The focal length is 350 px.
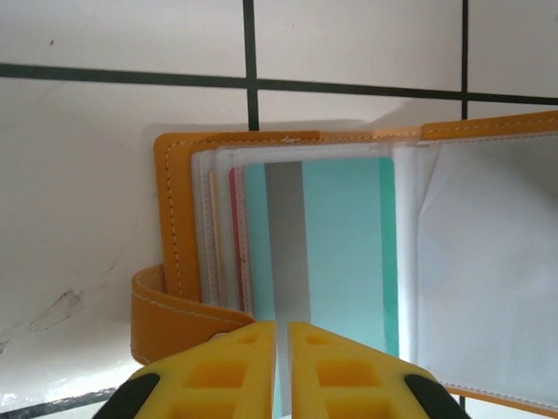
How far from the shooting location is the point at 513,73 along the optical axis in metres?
0.16

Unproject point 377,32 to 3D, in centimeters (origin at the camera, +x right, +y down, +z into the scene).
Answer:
(3.9, -7.1, 13.5)

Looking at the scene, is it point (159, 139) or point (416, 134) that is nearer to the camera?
point (159, 139)

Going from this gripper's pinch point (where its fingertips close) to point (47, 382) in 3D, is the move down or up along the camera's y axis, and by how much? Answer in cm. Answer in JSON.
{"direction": "down", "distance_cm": 1.8}

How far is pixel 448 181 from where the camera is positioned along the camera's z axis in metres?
0.12

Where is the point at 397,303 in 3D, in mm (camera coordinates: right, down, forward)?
(45, 35, 129)

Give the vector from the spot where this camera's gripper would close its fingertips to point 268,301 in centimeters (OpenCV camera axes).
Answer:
(-0.4, -0.5, 1.9)

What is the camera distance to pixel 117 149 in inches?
4.17

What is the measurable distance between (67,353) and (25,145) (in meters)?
0.06

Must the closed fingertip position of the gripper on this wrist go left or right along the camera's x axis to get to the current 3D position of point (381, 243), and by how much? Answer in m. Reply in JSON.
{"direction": "right", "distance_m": 0.037}

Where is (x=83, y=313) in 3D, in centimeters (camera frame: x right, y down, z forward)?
(-6.0, 3.2, 10.6)

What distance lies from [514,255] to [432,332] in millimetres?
44

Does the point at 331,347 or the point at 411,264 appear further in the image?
the point at 411,264

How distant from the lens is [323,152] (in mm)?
117

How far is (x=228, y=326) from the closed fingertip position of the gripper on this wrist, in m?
0.01

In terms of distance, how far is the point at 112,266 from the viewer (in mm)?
108

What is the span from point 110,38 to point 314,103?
7.0 cm

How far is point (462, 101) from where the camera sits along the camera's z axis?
0.15 metres

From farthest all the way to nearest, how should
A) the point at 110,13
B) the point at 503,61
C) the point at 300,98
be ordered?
1. the point at 503,61
2. the point at 300,98
3. the point at 110,13

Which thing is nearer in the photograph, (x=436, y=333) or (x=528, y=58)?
(x=436, y=333)

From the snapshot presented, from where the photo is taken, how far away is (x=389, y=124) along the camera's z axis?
14.0 cm

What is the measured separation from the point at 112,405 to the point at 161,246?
0.203 ft

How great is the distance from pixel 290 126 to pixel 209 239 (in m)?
0.05

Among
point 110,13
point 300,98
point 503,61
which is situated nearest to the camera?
point 110,13

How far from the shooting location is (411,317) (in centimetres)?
13.8

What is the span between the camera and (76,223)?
4.08 inches
